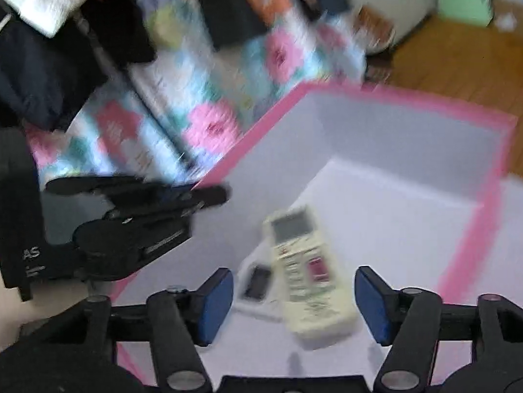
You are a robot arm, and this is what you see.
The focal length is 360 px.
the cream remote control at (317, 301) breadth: 5.0 cm
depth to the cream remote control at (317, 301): 25.5 cm
